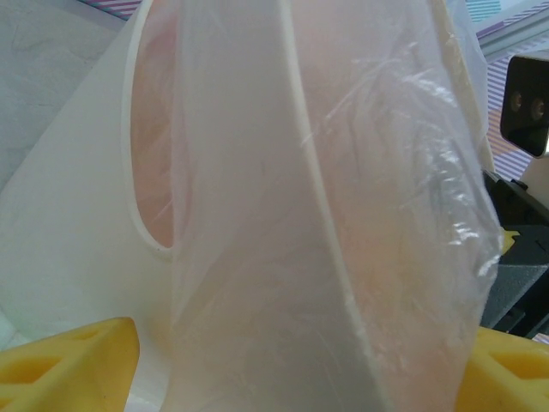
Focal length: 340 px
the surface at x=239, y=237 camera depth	68 millimeters
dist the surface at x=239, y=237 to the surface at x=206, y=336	25 millimeters
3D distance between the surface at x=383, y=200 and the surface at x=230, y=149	33 millimeters
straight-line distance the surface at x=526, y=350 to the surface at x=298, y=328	49 millimeters
